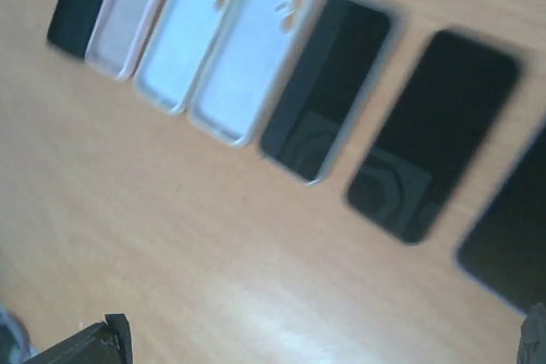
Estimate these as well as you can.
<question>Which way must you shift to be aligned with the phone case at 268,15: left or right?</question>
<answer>Left.</answer>
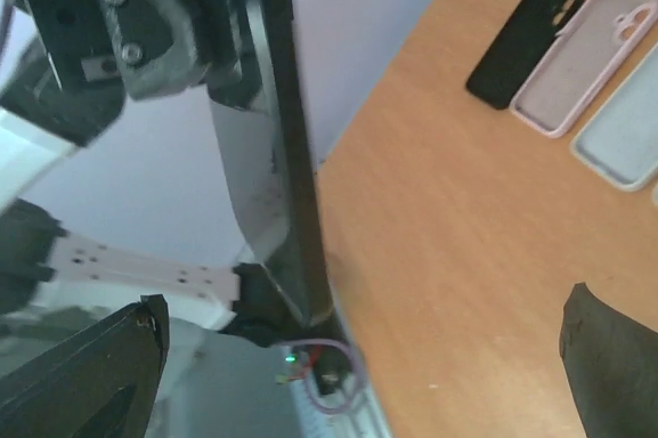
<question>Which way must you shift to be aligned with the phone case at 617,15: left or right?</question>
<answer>Right.</answer>
